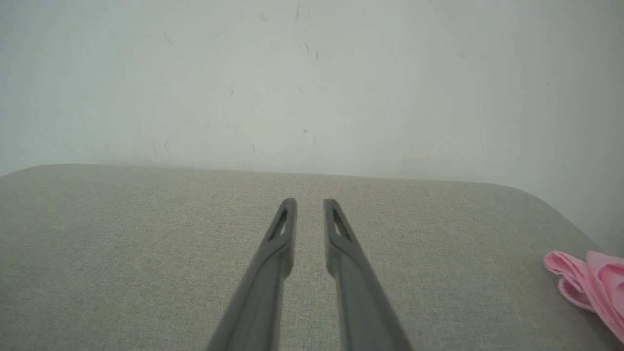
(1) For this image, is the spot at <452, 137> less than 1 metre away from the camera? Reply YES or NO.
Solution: YES
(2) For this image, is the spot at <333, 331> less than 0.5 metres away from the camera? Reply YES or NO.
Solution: YES
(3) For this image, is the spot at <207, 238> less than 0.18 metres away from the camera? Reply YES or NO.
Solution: NO
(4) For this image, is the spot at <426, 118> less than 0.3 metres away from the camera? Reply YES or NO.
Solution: NO
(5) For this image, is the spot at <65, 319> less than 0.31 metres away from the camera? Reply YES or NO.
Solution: YES
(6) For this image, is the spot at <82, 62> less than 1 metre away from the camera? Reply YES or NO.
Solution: YES
